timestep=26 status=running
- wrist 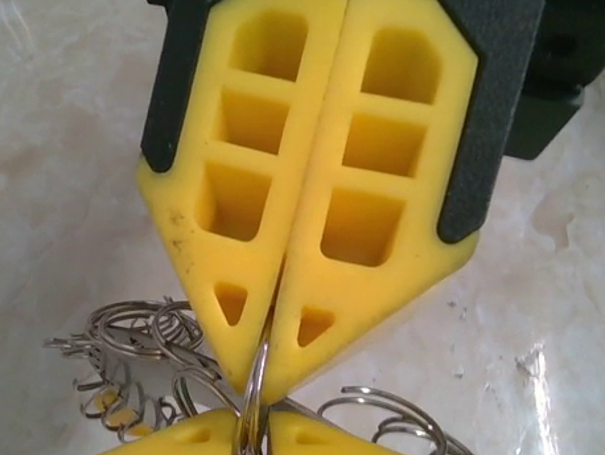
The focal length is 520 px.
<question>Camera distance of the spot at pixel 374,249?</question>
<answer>I'd say 0.089 m.</answer>
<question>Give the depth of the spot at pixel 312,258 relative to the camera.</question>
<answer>I'd estimate 0.077 m.</answer>
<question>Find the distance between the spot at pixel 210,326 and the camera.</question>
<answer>It's about 0.078 m away.</answer>
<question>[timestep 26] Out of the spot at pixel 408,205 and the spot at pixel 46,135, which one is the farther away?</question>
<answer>The spot at pixel 46,135.</answer>
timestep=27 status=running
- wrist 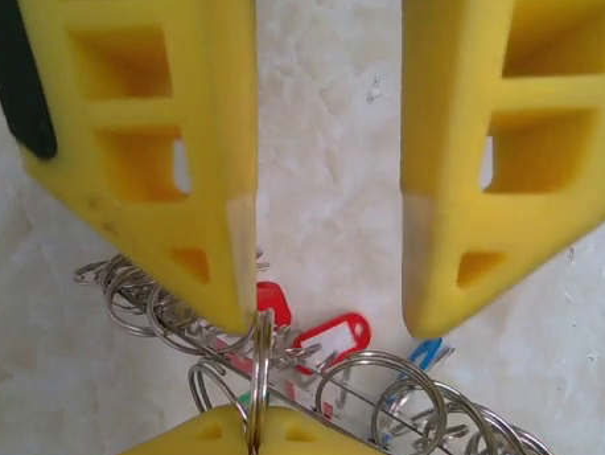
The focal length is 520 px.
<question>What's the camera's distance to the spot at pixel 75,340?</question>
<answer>Roughly 0.308 m.</answer>
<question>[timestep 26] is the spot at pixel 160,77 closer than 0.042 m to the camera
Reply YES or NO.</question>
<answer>NO.</answer>
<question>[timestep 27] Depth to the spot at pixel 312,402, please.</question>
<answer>Roughly 0.277 m.</answer>
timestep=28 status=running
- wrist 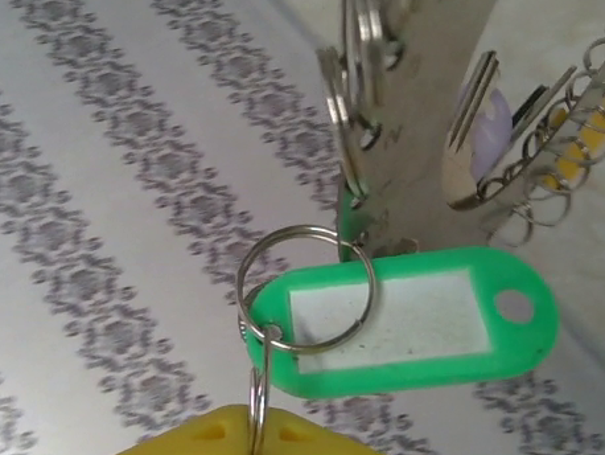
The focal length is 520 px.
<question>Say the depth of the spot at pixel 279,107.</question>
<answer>It's about 0.568 m away.</answer>
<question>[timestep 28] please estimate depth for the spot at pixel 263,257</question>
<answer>About 0.501 m.</answer>
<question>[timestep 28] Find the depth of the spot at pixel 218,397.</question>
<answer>The depth is 0.449 m.</answer>
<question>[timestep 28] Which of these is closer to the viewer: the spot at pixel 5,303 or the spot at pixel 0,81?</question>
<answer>The spot at pixel 5,303.</answer>
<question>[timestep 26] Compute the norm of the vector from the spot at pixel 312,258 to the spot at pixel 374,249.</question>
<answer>Roughly 0.015 m.</answer>
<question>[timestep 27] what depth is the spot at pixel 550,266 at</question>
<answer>0.270 m or so.</answer>
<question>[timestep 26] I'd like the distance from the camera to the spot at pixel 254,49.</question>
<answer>Approximately 0.085 m.</answer>
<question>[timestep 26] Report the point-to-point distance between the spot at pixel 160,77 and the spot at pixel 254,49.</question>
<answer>That's roughly 0.016 m.</answer>
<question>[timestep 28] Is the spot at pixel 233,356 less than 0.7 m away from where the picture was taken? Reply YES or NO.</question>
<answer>YES.</answer>
